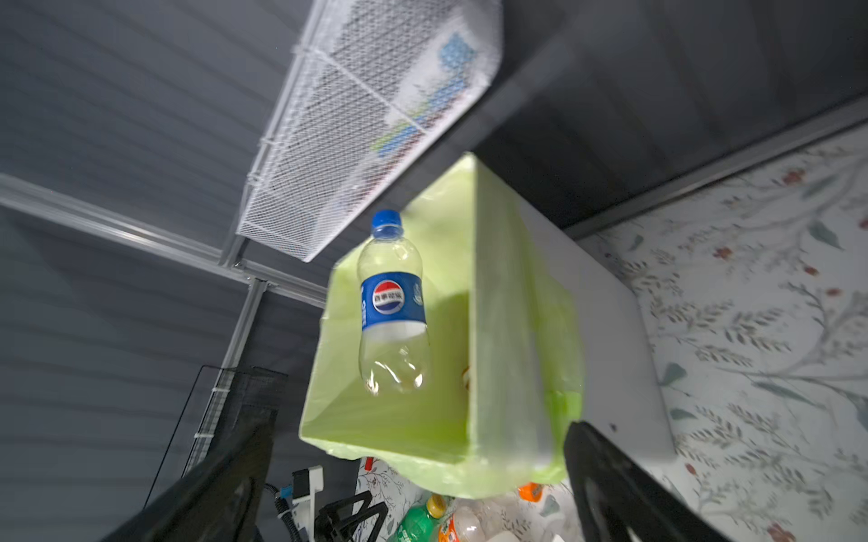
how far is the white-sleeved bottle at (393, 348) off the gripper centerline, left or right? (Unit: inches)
Left 0.8 in
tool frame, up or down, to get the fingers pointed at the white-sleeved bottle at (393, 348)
Down
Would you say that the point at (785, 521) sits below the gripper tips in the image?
Yes
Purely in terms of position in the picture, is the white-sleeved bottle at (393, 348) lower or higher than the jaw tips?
Higher
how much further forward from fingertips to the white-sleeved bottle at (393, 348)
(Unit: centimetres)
14.5 cm
